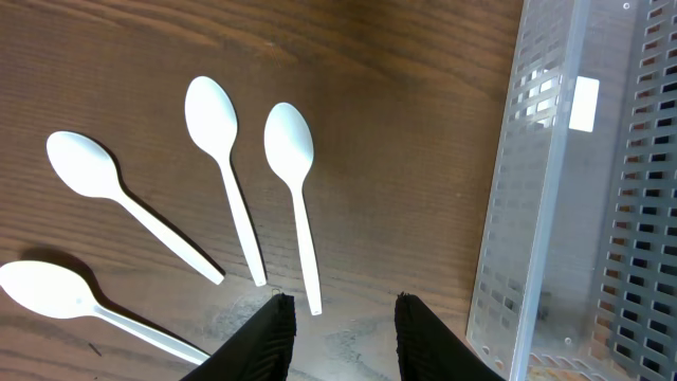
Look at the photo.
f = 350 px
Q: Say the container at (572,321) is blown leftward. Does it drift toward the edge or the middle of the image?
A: The middle.
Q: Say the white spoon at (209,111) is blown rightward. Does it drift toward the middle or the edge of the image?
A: The middle.
